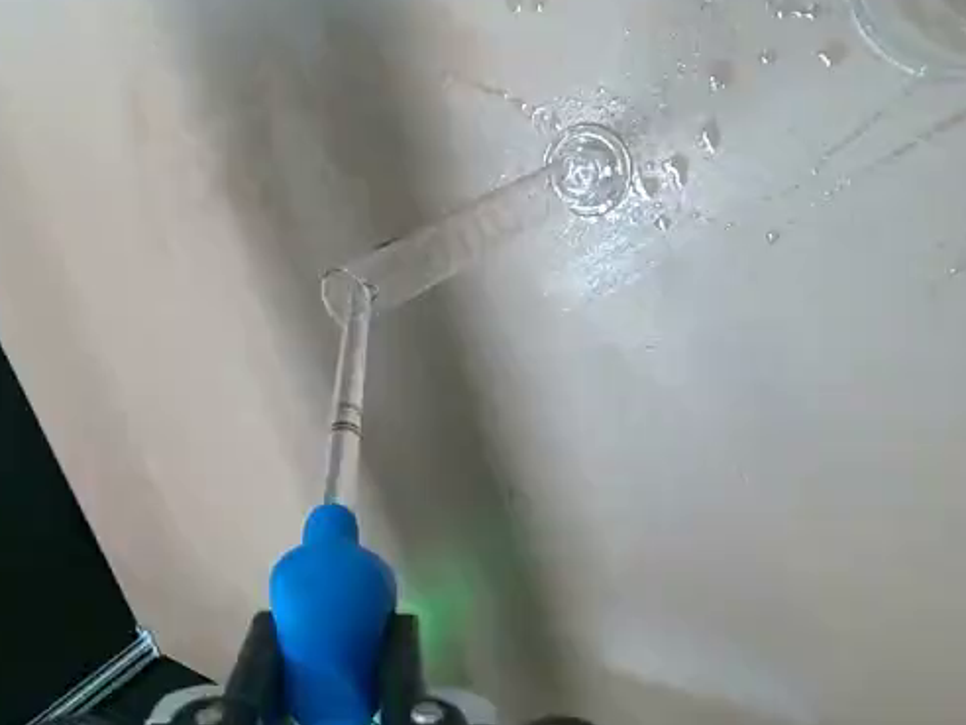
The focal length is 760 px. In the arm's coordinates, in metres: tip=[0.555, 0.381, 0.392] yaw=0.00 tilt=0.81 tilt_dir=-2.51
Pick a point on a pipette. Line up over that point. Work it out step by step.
Pipette: at (334, 576)
Spot straight below the gripper: (833, 182)
Offset right in the image ≈ 0.002 m
Offset up in the image ≈ 0.023 m, ignoring height (the point only appears below the landing spot because of the viewpoint)
Image right, in the arm's axes = (cos(yaw), sin(yaw)) = (cos(0.00), sin(0.00)) = (1.000, 0.000)
Image up, in the arm's axes = (-sin(yaw), cos(yaw)) = (0.000, 1.000)
Move = offset right × image right + offset up × image up = 0.002 × (1.000, 0.000) + 0.023 × (0.000, 1.000) = (0.002, 0.023) m
New position = tip + move = (0.555, 0.381) + (0.002, 0.023) = (0.557, 0.404) m
Distance to move = √(0.002² + 0.023²) = 0.023 m
Lined up before the move (within 0.02 m)? 0.023 ≥ 0.02, so no
